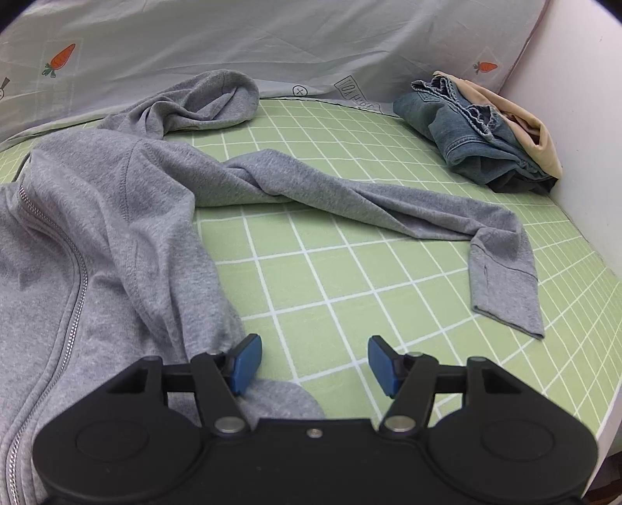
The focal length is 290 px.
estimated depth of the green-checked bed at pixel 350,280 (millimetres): 213
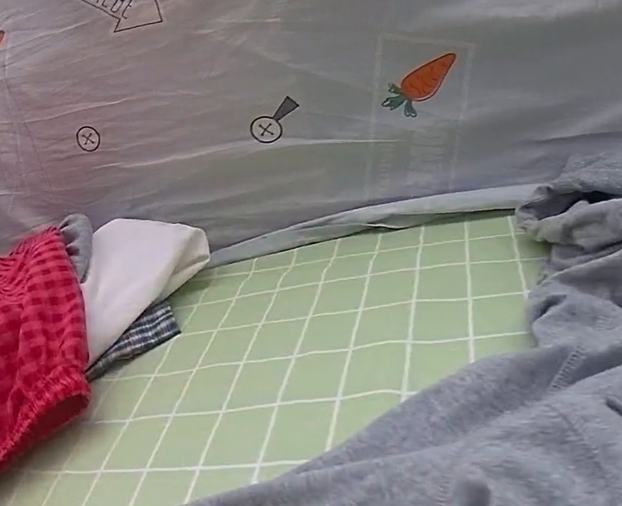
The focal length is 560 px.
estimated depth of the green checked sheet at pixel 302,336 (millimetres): 381
